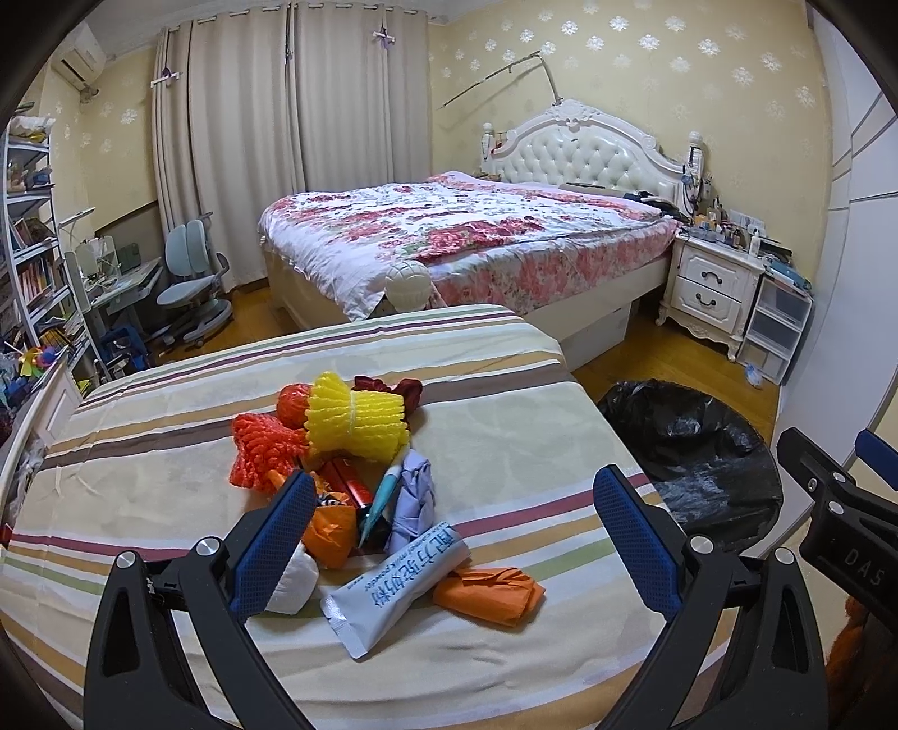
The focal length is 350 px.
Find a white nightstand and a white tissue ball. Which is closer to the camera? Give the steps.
White nightstand: at (712, 282), depth ≈ 135.9 cm
White tissue ball: at (407, 287), depth ≈ 62.1 cm
Depths: 62.1 < 135.9
Answer: white tissue ball
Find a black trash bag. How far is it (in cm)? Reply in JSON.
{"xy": [712, 467], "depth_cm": 37.0}
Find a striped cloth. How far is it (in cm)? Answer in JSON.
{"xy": [516, 442], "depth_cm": 26.8}
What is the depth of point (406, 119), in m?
2.50
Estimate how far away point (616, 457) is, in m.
0.25
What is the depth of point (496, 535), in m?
0.20
